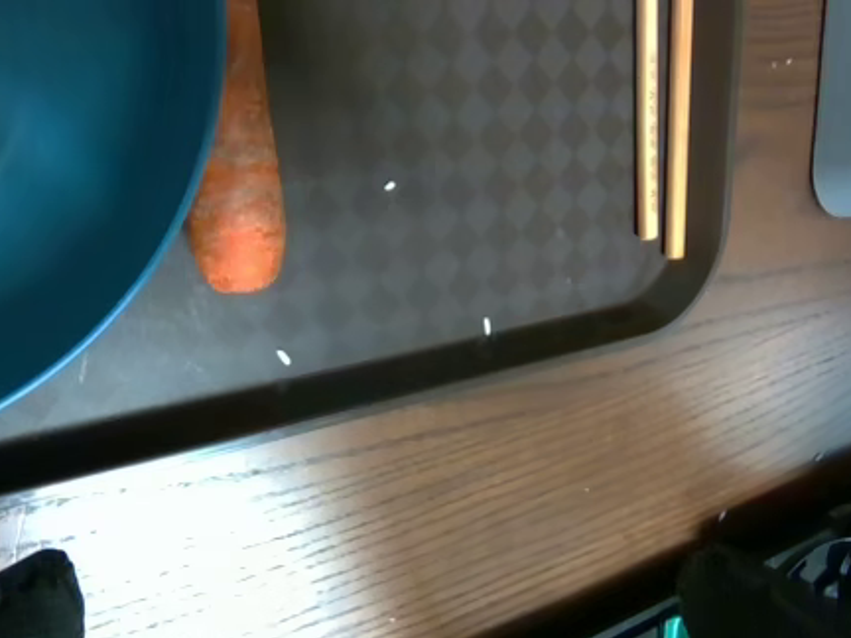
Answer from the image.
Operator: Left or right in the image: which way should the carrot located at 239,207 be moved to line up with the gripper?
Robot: right
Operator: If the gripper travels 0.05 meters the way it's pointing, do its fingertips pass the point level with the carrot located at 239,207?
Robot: no
